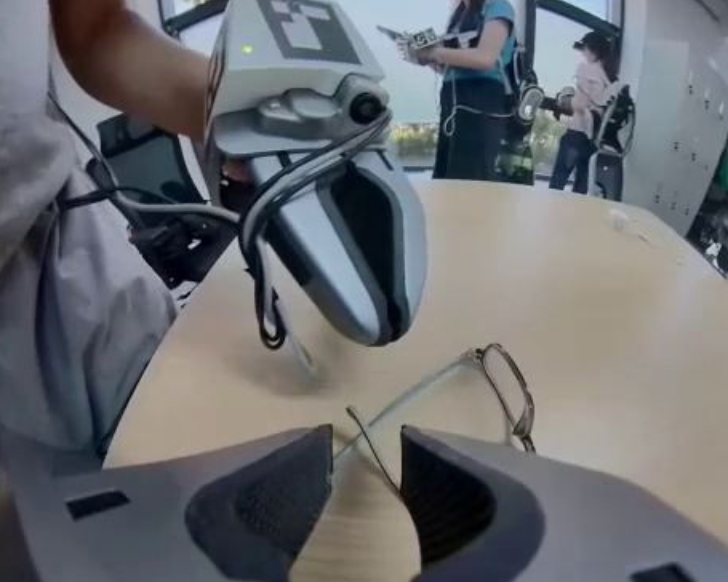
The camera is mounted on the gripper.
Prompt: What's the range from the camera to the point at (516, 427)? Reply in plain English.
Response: It's about 0.130 m away.

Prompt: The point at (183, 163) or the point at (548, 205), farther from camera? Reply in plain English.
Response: Probably the point at (183, 163).

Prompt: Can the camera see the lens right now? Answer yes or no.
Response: yes

